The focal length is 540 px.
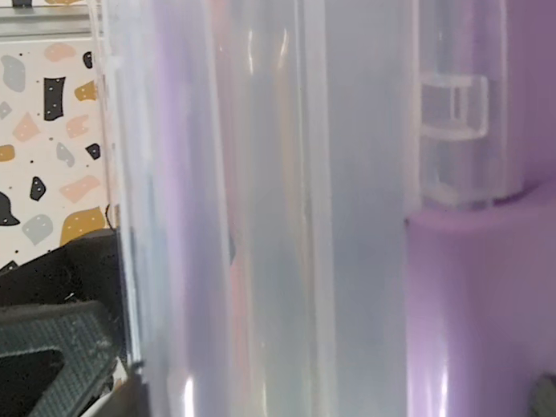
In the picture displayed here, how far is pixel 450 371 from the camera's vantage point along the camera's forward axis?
0.092 meters

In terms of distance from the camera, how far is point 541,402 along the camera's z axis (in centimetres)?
9.5

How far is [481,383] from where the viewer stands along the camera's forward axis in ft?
0.300

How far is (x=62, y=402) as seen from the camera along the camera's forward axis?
17.0cm

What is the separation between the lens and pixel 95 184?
0.738 m

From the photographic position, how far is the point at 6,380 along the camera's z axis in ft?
0.586

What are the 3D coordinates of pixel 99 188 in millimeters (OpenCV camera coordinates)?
(-225, -30, 740)

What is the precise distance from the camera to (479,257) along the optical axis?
87 mm

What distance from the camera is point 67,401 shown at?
0.170 metres

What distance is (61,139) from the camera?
0.728 meters
